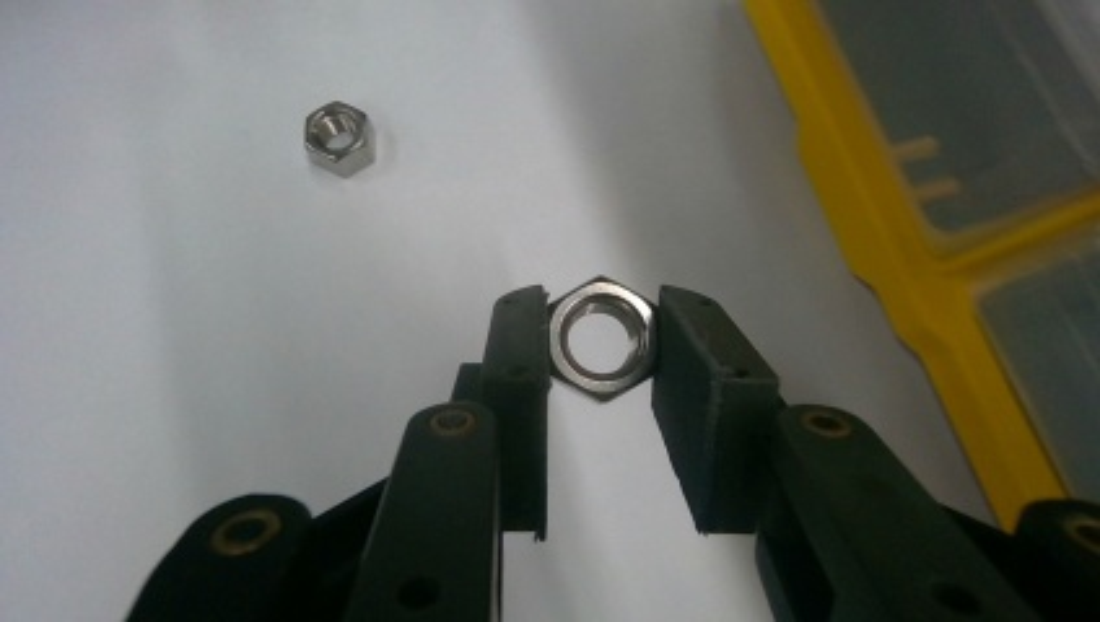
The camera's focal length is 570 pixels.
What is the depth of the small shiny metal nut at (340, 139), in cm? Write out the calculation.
True size ≈ 2.3 cm
Endpoints: (324, 107), (355, 169)
Size in pixels = √((355 − 324)² + (169 − 107)²) = 69 px
Distance from the camera = focal length × true size ÷ size in pixels = 570 × 2.3 ÷ 69 = 19.0 cm
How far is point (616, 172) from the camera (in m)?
0.200
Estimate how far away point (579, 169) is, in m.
0.199
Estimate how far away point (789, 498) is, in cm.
6.5
